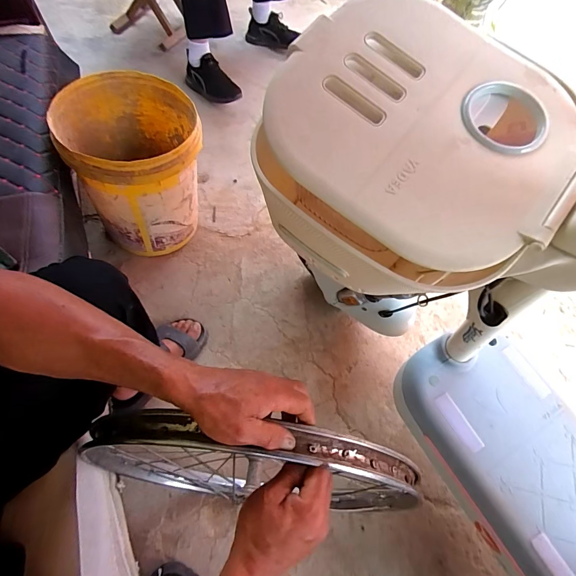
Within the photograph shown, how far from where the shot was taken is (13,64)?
0.835 metres

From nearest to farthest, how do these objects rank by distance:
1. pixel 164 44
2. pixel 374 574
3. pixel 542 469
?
pixel 542 469 < pixel 374 574 < pixel 164 44

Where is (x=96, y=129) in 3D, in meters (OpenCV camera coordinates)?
(-0.487, -0.403, 0.894)

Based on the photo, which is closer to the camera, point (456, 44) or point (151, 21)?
point (456, 44)

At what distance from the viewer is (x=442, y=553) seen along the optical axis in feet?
2.515

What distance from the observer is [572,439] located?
2.016ft

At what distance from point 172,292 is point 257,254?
0.279 meters

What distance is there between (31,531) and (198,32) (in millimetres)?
1440

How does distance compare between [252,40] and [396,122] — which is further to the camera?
[252,40]

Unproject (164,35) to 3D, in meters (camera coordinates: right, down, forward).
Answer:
(-0.522, -1.067, 1.487)

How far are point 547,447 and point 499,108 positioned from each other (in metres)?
0.564

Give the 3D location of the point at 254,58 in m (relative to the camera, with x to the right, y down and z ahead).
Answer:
(-0.142, -0.978, 1.501)

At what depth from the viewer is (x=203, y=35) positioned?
4.079 feet

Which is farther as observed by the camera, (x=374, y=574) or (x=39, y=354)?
(x=374, y=574)

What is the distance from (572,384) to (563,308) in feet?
0.843

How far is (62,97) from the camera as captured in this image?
0.786 m

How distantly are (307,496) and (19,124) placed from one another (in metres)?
0.912

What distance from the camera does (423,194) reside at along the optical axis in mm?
343

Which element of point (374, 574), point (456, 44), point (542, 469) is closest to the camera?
point (456, 44)

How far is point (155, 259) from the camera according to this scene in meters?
1.024

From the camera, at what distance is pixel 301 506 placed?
34.0 cm

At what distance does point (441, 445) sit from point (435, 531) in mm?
304

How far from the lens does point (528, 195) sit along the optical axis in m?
0.338
